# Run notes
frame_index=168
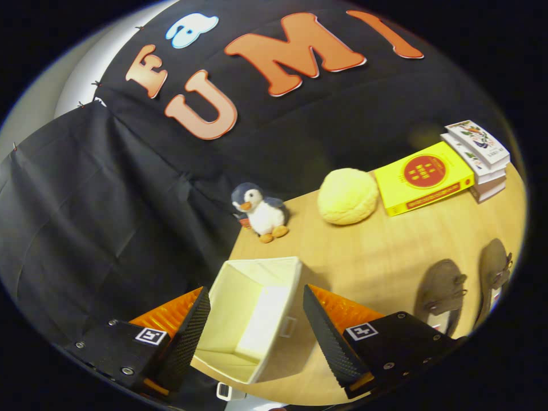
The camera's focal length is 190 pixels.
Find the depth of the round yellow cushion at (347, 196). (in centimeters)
Approximately 41.0 centimetres.
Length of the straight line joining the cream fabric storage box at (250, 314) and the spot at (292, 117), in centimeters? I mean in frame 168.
About 68.5 centimetres, straight-line.
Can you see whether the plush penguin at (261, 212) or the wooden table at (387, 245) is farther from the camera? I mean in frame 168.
I'd go with the plush penguin.
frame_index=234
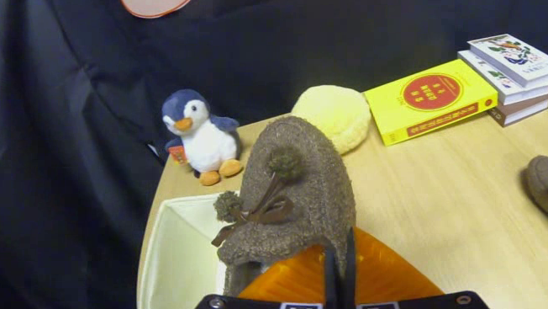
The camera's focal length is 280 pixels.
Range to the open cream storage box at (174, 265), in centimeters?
Estimated at 33.3 centimetres.
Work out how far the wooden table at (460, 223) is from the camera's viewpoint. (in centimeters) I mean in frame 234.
The depth is 34.0 centimetres.
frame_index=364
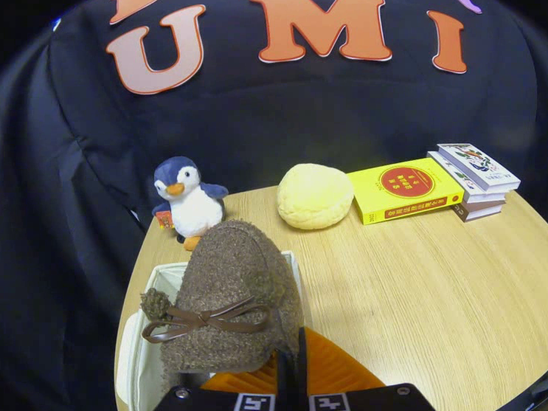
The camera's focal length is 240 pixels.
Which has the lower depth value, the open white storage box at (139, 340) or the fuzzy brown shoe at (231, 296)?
Should be the fuzzy brown shoe.
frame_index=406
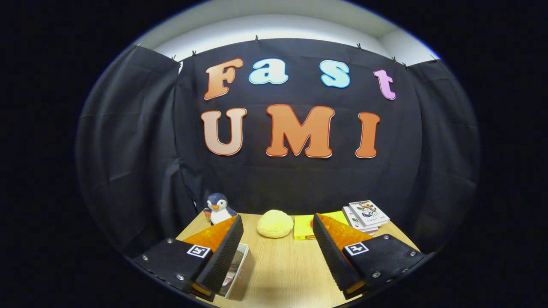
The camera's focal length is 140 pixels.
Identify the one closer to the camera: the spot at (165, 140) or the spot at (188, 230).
It looks like the spot at (188, 230) is nearer.
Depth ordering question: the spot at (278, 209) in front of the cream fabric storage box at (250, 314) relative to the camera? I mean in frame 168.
nope
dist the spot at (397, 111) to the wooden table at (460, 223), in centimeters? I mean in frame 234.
Approximately 29.0 centimetres.
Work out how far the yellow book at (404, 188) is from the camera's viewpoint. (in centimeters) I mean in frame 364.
Maybe 50.3 centimetres.
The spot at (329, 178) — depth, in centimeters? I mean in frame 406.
Approximately 76.3 centimetres.
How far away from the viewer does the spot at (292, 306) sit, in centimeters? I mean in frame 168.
Looks like 23.0 centimetres.
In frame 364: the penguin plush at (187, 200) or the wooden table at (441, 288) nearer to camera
The closer one is the wooden table.
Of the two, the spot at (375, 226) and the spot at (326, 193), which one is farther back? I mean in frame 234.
The spot at (375, 226), it's more distant.
